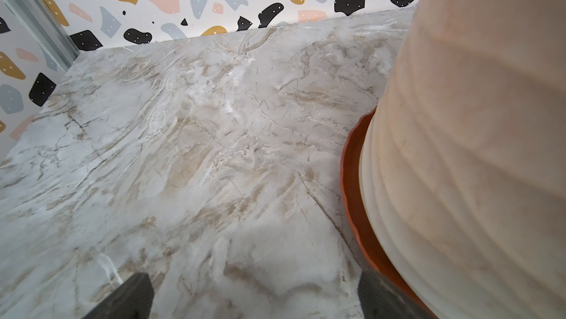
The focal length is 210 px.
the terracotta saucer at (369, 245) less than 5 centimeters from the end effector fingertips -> no
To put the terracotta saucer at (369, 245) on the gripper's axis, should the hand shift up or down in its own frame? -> down
